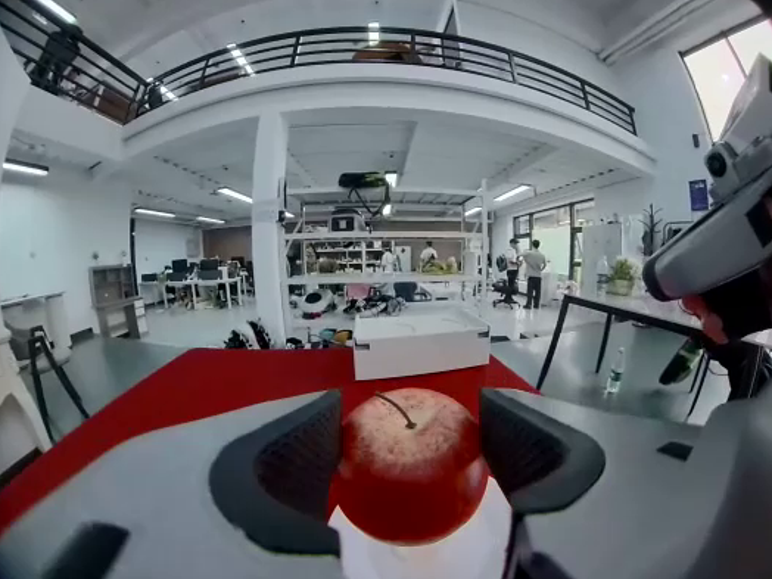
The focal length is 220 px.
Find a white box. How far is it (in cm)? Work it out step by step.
Location: (422, 348)
Edges: (353, 351), (490, 337)
Size in pixels = √((490 − 353)² + (351 − 337)²) = 138 px
Real size ≈ 24.0 cm
Depth = focal length × real size / size in pixels = 220 × 24.0 / 138 = 38.3 cm
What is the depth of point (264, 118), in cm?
160.8
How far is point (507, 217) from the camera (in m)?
5.50
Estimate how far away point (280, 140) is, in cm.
174.1
